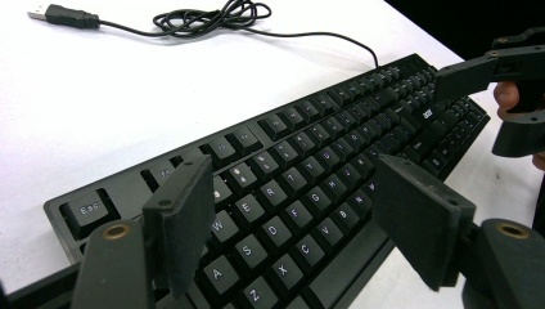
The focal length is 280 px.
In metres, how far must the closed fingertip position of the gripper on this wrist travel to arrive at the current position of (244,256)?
0.056

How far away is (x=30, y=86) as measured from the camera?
178 mm

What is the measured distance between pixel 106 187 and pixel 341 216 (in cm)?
13.3

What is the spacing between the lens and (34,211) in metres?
0.137

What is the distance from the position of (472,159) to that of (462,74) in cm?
16.1

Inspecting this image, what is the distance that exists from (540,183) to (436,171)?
0.194 metres

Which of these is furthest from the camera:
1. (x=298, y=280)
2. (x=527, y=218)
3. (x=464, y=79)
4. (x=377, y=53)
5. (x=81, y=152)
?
(x=377, y=53)

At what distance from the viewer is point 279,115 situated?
0.693ft

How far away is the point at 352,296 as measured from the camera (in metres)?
0.153

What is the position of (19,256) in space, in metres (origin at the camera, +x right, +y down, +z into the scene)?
(-0.114, 0.046, 0.125)

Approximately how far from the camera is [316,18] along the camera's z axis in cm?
38.3

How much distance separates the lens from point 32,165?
150mm

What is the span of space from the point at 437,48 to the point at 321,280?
1.619 feet

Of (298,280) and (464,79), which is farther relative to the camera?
(464,79)

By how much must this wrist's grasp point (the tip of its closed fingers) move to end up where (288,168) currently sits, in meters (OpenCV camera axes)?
(0.001, 0.001, 0.073)

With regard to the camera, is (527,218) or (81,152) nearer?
(81,152)

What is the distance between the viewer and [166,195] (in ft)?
0.241

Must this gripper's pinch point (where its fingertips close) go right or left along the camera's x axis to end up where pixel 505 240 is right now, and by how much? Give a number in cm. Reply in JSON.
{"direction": "right", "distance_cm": 4.1}

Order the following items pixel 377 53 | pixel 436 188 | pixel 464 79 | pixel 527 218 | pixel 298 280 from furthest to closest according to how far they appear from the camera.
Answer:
pixel 377 53, pixel 527 218, pixel 464 79, pixel 298 280, pixel 436 188

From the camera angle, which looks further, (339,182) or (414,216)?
(339,182)

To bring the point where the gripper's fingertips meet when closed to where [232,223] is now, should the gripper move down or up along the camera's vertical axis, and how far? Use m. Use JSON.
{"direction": "down", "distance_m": 0.029}

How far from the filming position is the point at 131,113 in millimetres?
191

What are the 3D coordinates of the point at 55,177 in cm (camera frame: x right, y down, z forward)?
(-11.8, 1.2, 15.1)

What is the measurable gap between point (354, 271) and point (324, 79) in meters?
0.206

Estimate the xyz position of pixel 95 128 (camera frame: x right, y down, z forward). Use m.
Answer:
(-0.112, -0.017, 0.176)

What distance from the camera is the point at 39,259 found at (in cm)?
12.7

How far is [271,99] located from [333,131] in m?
0.067
